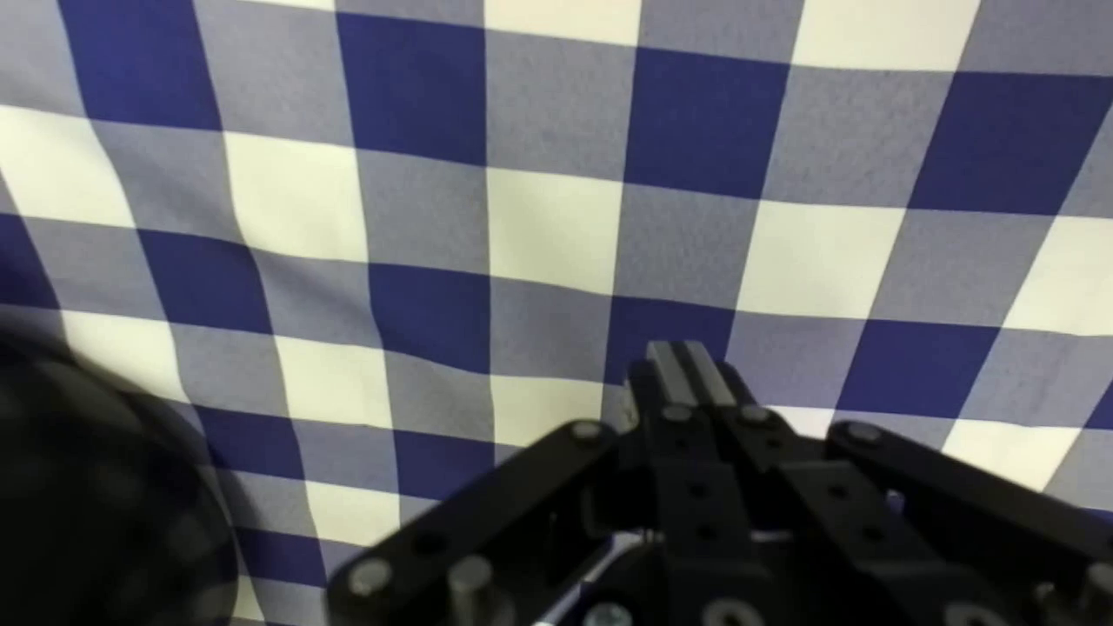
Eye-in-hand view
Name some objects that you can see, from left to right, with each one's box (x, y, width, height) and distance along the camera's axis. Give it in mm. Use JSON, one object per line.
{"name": "blue white checkered tablecloth", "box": [0, 0, 1113, 626], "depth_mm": 229}
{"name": "black round object", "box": [0, 332, 238, 294], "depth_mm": 246}

